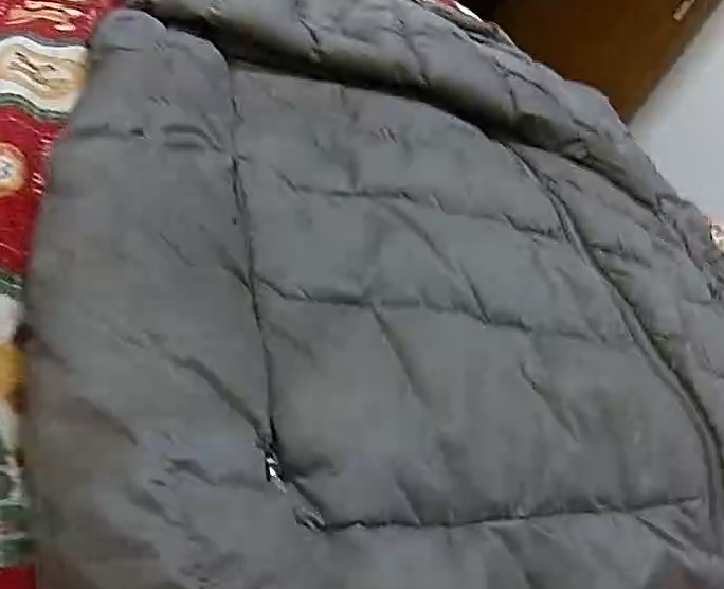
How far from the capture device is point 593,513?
0.577 feet

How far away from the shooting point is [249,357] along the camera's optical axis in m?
0.150

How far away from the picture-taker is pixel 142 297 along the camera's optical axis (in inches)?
5.84

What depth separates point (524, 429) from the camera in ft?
0.617

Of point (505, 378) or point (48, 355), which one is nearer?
point (48, 355)

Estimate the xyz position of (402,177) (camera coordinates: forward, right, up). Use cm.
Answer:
(28.6, 1.8, 5.2)

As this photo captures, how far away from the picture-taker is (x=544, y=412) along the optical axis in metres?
0.199

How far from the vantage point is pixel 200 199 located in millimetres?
189

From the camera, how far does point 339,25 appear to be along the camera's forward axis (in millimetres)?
342

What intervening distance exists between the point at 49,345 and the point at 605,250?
282 mm

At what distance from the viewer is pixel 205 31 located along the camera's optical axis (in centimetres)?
28.8

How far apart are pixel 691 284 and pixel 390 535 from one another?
0.968 ft

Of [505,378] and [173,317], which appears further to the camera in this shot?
[505,378]

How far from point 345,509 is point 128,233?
90 mm

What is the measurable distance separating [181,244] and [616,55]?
8.062ft

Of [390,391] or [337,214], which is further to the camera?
[337,214]

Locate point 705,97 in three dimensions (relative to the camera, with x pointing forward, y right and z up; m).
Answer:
(1.986, 1.160, 0.754)
